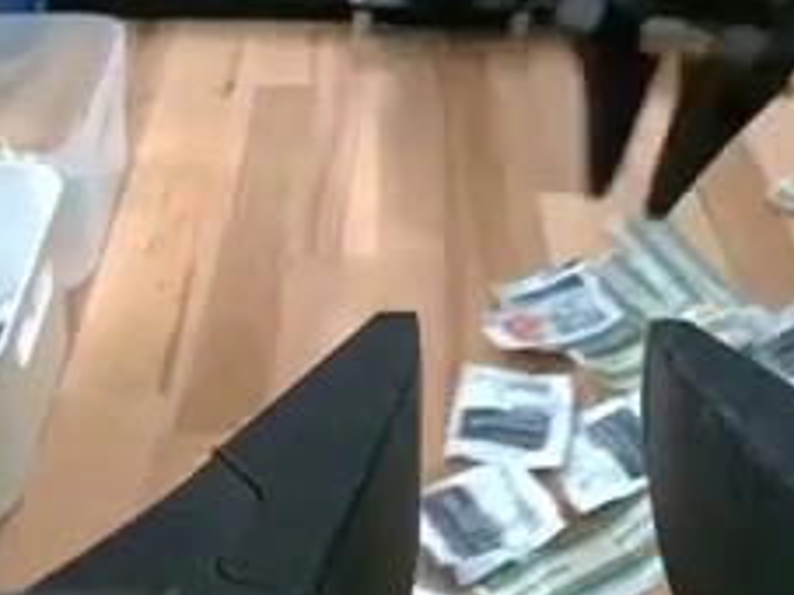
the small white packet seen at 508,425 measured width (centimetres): 5
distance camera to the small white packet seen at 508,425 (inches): 19
